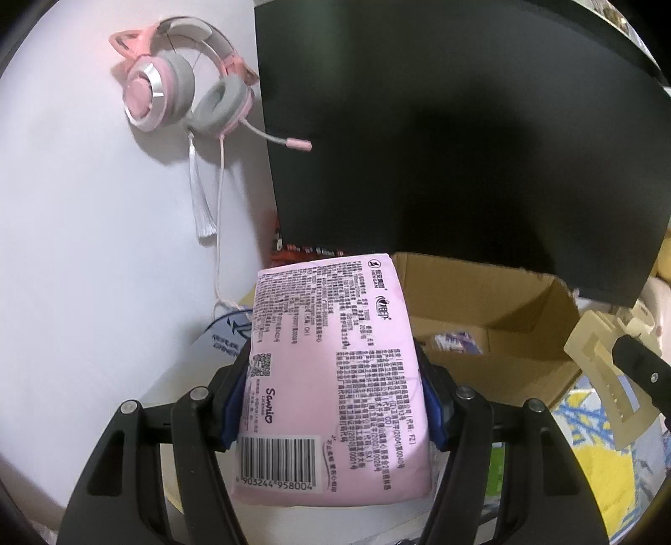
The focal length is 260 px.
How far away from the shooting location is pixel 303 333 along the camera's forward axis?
9.5cm

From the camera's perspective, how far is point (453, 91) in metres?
0.19

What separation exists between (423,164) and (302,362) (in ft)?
0.81

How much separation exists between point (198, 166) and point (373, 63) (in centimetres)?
28.7

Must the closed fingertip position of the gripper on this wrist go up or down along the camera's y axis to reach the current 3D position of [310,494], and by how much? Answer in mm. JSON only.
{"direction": "down", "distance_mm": 29}

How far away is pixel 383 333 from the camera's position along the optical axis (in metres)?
0.09

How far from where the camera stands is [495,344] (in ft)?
0.99

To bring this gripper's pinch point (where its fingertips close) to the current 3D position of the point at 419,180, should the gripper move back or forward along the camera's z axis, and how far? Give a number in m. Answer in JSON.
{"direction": "forward", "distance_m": 0.132}

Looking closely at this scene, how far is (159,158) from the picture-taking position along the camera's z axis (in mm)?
266

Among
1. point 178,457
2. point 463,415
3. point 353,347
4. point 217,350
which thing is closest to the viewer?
point 178,457

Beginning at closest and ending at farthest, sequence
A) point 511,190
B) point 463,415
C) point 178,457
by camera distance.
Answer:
point 178,457 < point 463,415 < point 511,190

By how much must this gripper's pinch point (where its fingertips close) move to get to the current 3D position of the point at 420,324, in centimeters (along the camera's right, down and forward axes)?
(12.7, 3.6, 22.2)

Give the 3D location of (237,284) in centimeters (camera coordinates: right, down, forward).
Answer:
(-17.8, 1.6, 46.6)

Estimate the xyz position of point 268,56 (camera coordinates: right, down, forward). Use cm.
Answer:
(-7.6, -26.2, 22.0)

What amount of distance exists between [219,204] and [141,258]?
0.16 m

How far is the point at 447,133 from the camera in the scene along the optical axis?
8.67 inches

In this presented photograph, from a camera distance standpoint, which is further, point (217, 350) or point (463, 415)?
point (217, 350)

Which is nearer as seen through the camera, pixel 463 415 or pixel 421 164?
pixel 463 415

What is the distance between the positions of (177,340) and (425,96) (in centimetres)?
45.8

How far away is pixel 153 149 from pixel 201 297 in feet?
0.80

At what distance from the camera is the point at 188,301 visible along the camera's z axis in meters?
0.36

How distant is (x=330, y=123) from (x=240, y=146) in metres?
0.23

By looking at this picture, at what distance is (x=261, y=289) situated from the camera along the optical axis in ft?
0.39

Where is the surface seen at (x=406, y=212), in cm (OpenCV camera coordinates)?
(8.8, -7.4, 29.0)

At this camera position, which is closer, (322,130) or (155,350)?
(322,130)

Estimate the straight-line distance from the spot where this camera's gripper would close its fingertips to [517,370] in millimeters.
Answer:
161

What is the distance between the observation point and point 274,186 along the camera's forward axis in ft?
1.08
